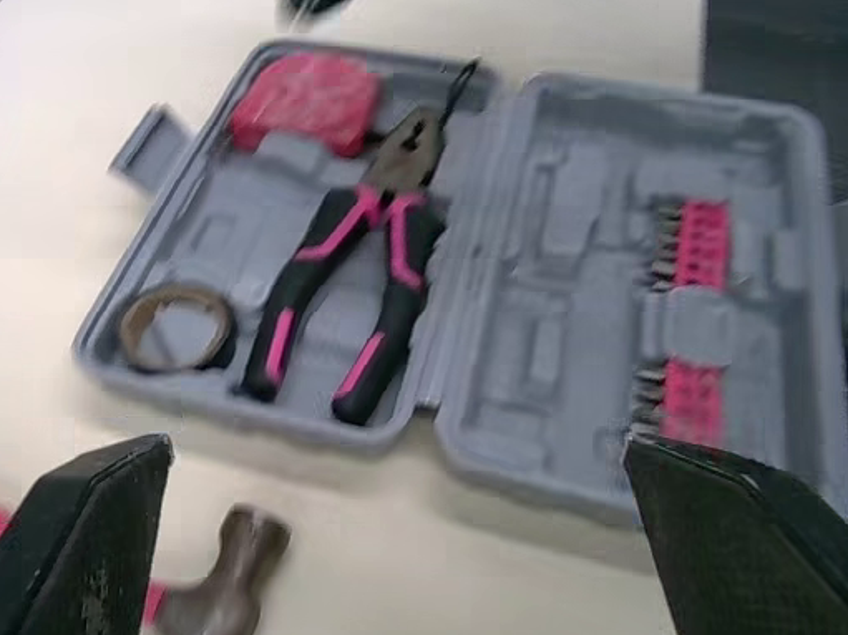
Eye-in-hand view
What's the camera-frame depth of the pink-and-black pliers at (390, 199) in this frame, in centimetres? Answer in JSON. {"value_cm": 26.6}
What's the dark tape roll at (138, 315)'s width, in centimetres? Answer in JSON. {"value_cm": 4.1}
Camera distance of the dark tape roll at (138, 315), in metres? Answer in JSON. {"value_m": 0.238}
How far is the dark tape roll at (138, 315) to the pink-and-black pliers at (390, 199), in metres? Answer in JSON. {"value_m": 0.110}
